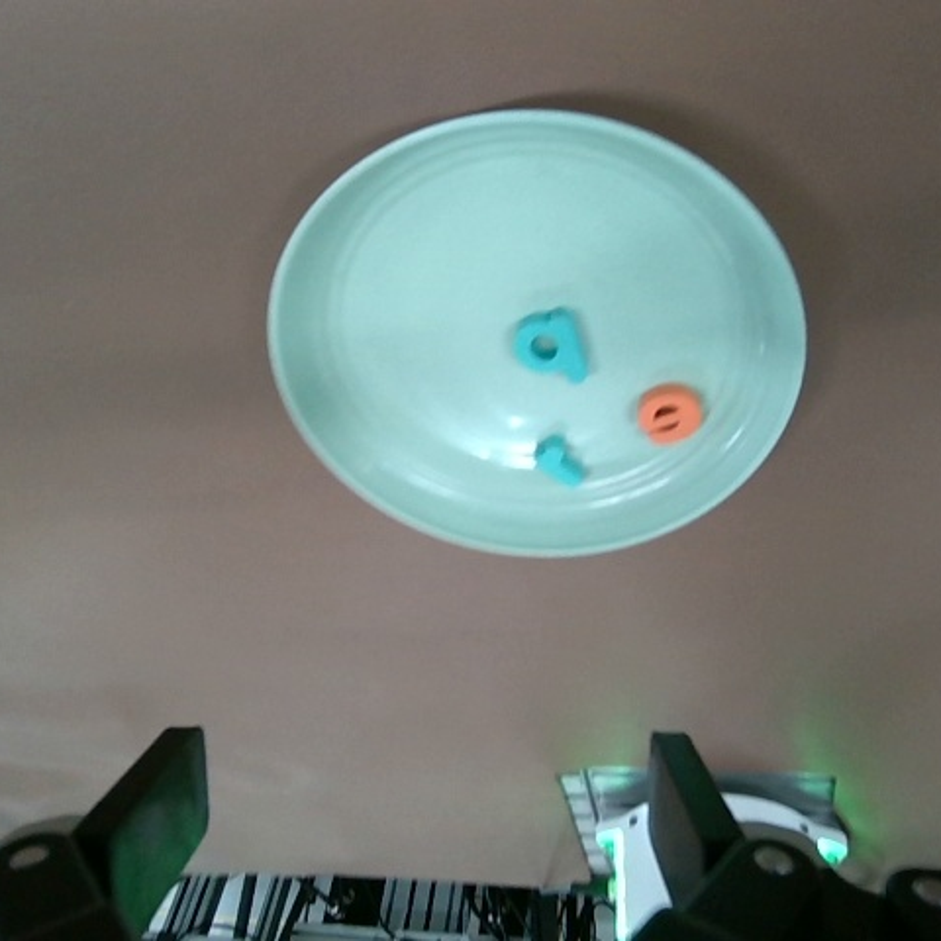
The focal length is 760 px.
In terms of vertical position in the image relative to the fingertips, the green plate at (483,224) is further up.
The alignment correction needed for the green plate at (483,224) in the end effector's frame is 1.1 centimeters to the right and 13.5 centimeters up.
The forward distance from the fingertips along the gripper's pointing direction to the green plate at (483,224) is 12.0 centimeters.
